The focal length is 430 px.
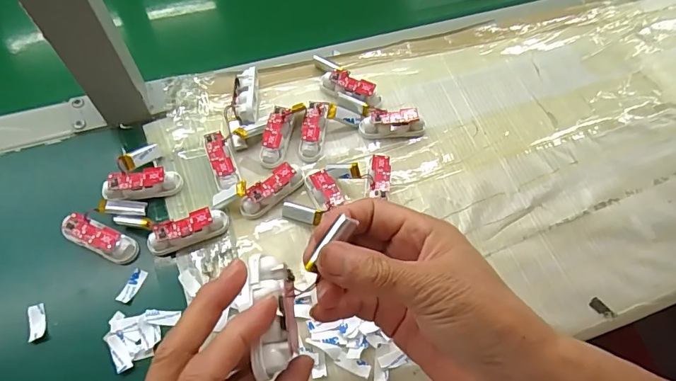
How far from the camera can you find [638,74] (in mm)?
462

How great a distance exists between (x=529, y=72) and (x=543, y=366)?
34.5 centimetres

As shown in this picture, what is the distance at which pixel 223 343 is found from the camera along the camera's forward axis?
18.6cm

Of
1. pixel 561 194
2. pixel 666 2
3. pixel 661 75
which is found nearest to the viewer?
pixel 561 194

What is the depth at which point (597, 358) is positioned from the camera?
0.688 feet

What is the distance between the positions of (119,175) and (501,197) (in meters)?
0.33

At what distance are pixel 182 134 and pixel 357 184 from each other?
0.17 meters

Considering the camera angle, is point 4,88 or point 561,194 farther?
point 4,88

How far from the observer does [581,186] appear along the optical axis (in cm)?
39.1

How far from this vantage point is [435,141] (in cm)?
40.6

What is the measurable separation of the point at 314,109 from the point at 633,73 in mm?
352

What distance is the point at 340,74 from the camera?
411mm

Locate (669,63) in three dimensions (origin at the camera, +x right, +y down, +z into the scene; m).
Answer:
(0.367, -0.140, 0.472)

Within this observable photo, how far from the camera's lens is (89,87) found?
13.73 inches

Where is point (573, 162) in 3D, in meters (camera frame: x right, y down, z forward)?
(0.223, -0.026, 0.405)

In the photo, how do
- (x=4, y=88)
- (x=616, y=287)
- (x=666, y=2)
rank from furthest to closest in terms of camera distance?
(x=4, y=88) > (x=666, y=2) > (x=616, y=287)

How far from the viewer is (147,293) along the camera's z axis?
0.33 meters

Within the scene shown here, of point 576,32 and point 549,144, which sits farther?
point 576,32

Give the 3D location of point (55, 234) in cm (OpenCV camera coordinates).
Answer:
(-22.9, 3.5, 34.7)

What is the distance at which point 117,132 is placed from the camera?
396 millimetres

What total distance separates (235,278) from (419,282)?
0.300ft

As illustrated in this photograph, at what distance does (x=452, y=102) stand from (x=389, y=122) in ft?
0.27

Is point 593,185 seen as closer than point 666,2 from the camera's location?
Yes
